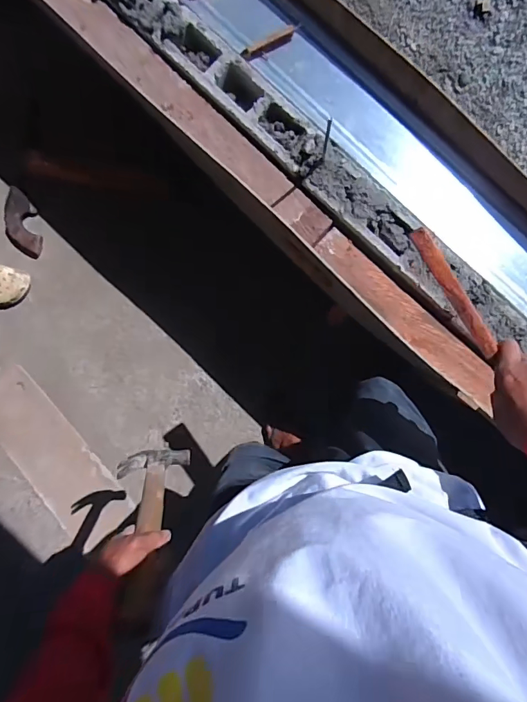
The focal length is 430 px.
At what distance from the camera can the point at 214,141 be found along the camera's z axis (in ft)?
2.757

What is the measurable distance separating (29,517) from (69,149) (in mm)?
1002

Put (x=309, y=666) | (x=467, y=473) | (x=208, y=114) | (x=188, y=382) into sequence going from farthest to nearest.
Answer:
(x=188, y=382), (x=467, y=473), (x=208, y=114), (x=309, y=666)

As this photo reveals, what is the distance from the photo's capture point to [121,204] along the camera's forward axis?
1135 millimetres

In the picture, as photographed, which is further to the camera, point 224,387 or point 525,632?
point 224,387

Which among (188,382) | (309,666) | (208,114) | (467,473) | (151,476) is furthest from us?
(188,382)

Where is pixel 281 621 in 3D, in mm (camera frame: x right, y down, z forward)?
(10, 133, 225)

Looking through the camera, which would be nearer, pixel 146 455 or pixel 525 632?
pixel 525 632

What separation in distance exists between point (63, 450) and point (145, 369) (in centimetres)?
31.9

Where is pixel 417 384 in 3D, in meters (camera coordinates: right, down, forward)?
(0.377, 0.079, 1.040)

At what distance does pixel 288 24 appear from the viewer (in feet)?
2.531

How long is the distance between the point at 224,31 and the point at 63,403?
1.004 metres

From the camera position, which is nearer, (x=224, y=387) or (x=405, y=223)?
(x=405, y=223)

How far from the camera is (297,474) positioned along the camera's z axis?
0.526 metres

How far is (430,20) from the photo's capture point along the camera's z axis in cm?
99.9

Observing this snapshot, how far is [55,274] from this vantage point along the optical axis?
121.9 cm

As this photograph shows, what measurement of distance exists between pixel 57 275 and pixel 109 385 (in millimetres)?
338

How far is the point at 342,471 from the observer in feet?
1.645

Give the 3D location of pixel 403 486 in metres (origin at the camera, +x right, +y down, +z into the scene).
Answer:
(0.144, 0.137, 0.444)

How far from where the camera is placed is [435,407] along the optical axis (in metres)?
1.029

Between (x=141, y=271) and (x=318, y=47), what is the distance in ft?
2.329

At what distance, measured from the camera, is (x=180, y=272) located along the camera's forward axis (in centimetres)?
121.5

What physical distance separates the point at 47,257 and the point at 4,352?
0.925ft
